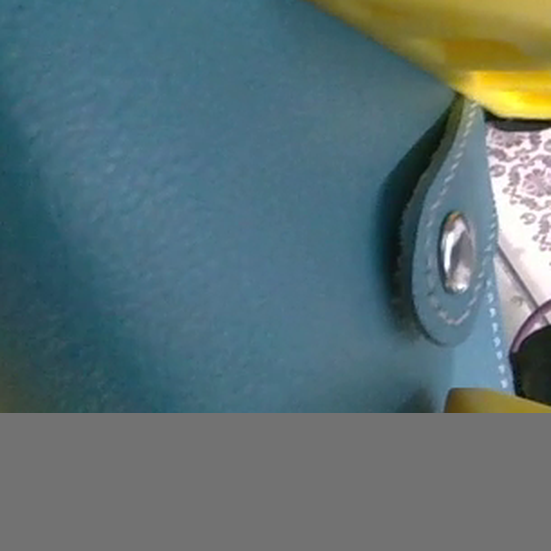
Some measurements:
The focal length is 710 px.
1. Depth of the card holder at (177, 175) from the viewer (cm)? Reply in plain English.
From where the picture was taken, the card holder at (177, 175) is about 5 cm away.
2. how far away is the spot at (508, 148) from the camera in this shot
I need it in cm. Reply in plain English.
The spot at (508, 148) appears at a camera distance of 68 cm.
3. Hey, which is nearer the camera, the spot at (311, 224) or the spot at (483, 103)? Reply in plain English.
Between the spot at (311, 224) and the spot at (483, 103), the one that comes first in depth is the spot at (311, 224).
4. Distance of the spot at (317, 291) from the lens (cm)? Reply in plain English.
From the viewpoint of this photo, the spot at (317, 291) is 7 cm away.
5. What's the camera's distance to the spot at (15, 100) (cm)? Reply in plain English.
The spot at (15, 100) has a depth from the camera of 4 cm.
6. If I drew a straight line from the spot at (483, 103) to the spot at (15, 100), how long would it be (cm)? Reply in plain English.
Between the spot at (483, 103) and the spot at (15, 100), the distance is 7 cm.
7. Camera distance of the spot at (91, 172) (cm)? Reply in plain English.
Looking through the camera, the spot at (91, 172) is about 5 cm away.
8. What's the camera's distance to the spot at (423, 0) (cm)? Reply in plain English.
The distance from the camera to the spot at (423, 0) is 6 cm.
